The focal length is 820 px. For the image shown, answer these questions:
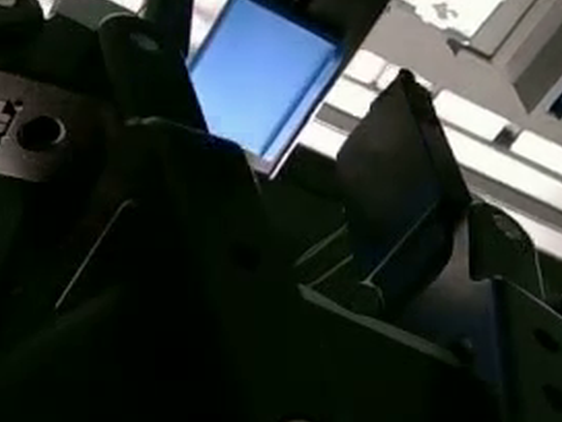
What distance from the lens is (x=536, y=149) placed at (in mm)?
343

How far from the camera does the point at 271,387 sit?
7.0cm

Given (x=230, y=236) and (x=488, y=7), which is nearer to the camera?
(x=230, y=236)

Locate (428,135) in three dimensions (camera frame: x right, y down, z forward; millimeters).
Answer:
(25, -13, 140)

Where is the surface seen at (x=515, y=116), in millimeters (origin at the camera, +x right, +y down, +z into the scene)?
(91, -37, 324)

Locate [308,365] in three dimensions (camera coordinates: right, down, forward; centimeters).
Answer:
(0.2, 1.3, 7.5)

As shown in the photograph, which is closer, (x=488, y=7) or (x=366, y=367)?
(x=366, y=367)

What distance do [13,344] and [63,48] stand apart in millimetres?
46

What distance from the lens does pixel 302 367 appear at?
0.07 metres

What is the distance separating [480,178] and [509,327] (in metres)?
0.27

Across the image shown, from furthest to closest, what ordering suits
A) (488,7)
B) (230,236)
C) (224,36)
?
(488,7) > (224,36) > (230,236)

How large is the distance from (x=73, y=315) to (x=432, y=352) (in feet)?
0.14

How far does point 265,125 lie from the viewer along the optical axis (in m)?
0.14

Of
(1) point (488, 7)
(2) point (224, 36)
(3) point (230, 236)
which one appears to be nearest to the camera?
(3) point (230, 236)

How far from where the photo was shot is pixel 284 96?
0.463 feet

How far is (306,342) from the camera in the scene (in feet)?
0.25

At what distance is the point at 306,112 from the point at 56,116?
0.05 m

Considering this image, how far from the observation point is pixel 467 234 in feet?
0.40

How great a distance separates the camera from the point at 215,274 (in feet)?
0.26

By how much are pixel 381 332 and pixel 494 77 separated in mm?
234

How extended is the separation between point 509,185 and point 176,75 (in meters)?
0.27

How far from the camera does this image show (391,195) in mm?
137
